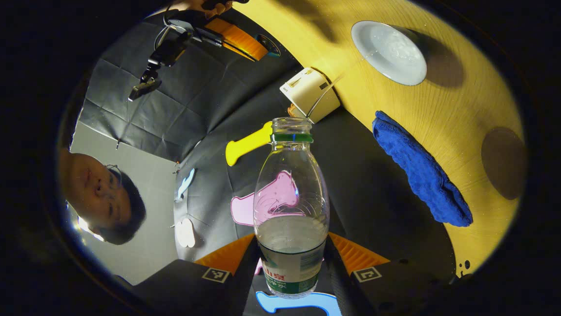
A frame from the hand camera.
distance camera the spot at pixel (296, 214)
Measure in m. That's 0.089 m.
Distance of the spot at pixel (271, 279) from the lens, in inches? Estimated at 3.8 in.
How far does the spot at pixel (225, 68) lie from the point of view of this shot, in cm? Maybe 52.7 cm.
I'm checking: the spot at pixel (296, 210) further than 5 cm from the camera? yep
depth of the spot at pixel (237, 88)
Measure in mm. Approximately 599 mm.
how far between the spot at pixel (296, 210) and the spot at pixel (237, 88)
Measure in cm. It's about 66.6 cm.
